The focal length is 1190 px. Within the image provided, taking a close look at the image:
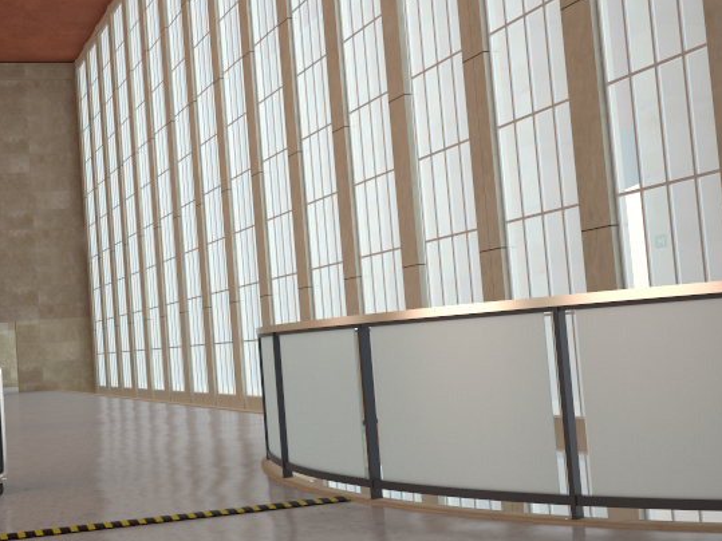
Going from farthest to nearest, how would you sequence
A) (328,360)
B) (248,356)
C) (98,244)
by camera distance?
(98,244) > (248,356) > (328,360)

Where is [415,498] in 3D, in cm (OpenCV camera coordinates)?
(114, 482, 2533)

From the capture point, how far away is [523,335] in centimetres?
980

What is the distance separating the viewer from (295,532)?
9.75 m

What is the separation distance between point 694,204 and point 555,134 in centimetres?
355

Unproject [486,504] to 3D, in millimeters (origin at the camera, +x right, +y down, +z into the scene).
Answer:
(2316, 4348, 22450)

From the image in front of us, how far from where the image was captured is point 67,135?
203ft

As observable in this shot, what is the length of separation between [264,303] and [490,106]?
13944 millimetres

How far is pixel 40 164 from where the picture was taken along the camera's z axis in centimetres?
6113

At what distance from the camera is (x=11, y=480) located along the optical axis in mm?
15432

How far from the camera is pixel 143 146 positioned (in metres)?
47.8

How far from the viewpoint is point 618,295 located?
30.2ft

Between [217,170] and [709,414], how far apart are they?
3019cm

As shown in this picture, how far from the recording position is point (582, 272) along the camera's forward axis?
19.1 metres

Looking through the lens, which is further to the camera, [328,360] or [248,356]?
[248,356]

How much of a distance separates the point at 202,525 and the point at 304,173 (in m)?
20.6

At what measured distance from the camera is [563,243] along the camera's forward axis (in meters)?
19.6

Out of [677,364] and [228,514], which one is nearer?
[677,364]

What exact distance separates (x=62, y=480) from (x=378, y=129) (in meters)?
13.2

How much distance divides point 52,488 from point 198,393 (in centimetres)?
2761

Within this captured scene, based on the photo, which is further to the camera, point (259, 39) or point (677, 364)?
point (259, 39)

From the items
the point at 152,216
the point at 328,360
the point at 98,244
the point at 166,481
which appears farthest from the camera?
the point at 98,244

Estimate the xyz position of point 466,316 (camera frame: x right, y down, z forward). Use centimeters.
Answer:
(88, 39, 1018)
